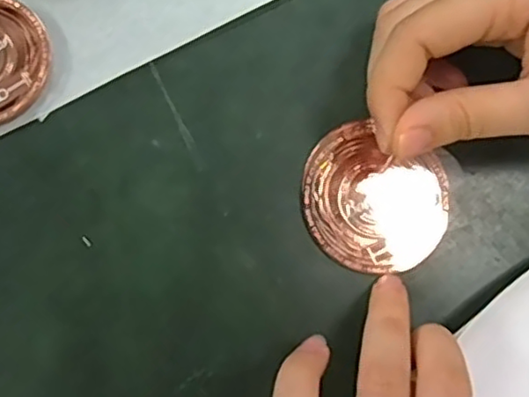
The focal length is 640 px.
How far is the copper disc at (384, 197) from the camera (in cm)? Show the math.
Endpoints: (367, 120), (367, 274)
Physical size ≈ 6.6 cm
Apparent size = 274 - 120 = 154 px
Distance = focal length × physical size / apparent size = 640 × 6.6 / 154 = 27.4 cm
